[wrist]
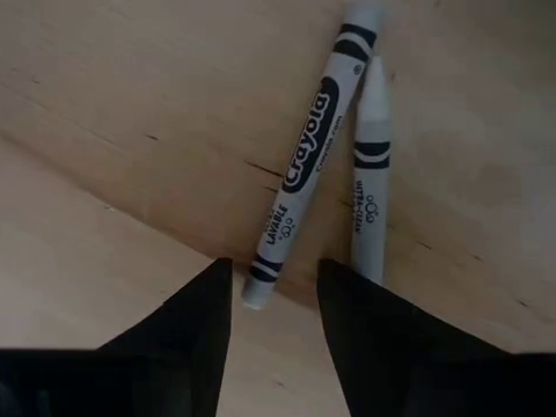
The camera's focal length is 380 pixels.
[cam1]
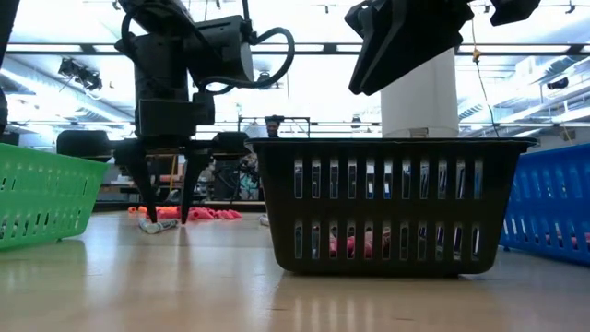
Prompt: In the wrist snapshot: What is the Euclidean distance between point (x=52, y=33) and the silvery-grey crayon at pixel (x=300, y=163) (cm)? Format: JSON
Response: {"answer_cm": 7.2}

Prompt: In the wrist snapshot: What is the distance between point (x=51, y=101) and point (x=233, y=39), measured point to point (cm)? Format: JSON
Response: {"answer_cm": 5.2}

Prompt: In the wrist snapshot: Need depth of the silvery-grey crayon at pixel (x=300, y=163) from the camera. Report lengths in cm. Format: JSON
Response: {"answer_cm": 9.4}

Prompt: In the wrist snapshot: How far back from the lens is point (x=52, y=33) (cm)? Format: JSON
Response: {"answer_cm": 9.2}

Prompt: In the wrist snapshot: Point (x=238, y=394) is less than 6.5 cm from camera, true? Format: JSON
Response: {"answer": false}

